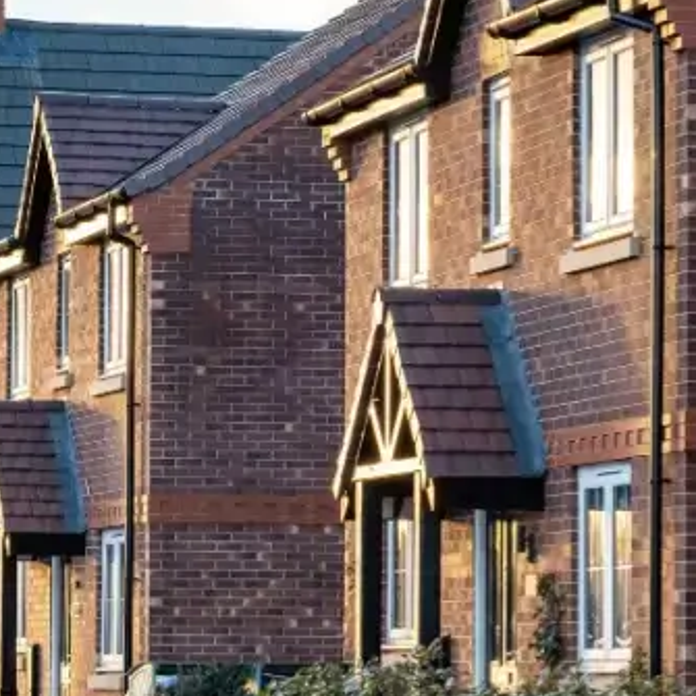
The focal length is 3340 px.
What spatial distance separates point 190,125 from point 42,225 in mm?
2462

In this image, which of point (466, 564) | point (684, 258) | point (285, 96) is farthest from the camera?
point (285, 96)

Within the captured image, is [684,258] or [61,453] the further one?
[61,453]

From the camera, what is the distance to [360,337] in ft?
93.3

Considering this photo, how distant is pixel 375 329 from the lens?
24828mm

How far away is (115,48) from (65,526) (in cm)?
1112

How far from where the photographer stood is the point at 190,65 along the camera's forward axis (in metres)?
44.6

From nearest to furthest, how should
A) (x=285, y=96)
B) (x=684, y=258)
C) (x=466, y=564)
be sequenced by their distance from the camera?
(x=684, y=258), (x=466, y=564), (x=285, y=96)

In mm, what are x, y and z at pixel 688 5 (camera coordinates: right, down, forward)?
(2189, -2206, 21616)

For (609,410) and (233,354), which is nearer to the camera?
(609,410)

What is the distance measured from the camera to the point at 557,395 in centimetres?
2352

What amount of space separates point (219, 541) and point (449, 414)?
1009cm

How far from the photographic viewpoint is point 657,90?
850 inches

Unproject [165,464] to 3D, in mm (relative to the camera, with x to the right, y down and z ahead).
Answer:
(-1841, 1173, 33617)

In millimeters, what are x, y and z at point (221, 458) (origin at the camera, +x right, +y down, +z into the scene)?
(-1279, 1112, 33709)

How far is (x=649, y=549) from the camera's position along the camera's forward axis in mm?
21820

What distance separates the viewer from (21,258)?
128 feet

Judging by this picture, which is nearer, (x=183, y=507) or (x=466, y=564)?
(x=466, y=564)

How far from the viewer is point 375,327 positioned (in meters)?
24.8

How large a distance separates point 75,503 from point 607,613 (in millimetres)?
14702

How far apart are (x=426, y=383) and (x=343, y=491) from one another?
2155 millimetres

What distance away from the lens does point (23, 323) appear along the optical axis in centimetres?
4010

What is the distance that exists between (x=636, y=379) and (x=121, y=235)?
12403 millimetres
